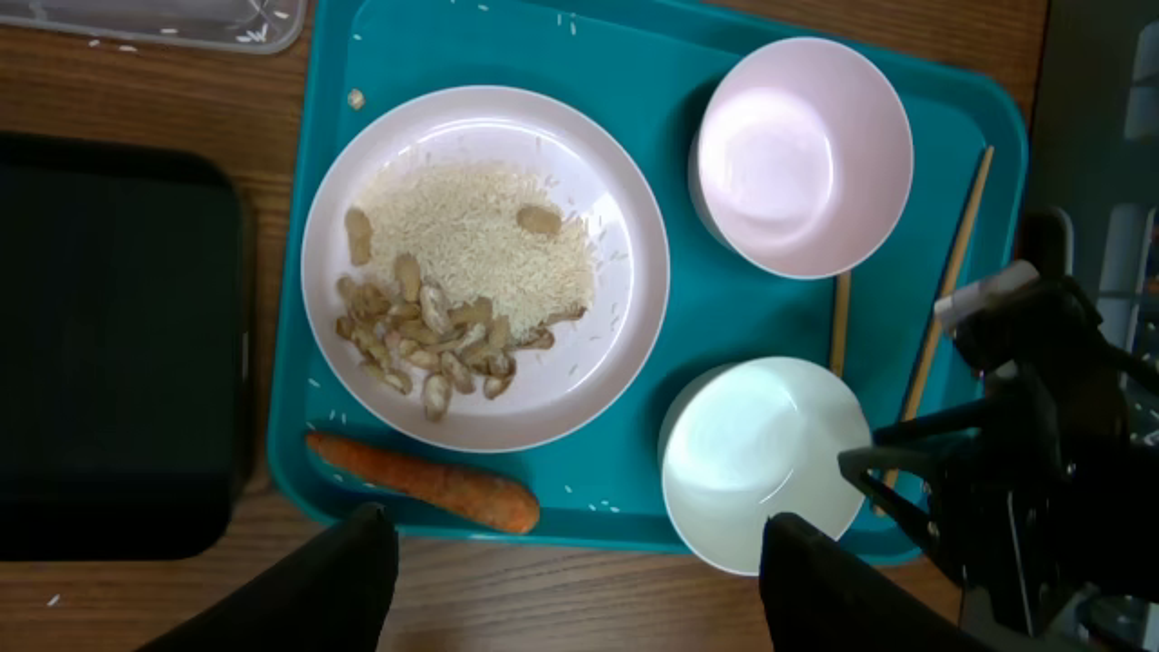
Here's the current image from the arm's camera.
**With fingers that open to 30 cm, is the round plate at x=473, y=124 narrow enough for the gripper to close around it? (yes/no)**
yes

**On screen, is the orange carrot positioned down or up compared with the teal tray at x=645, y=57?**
down

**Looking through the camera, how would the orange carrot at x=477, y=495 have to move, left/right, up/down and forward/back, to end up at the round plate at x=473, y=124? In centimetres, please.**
left 0, up 19 and back 0

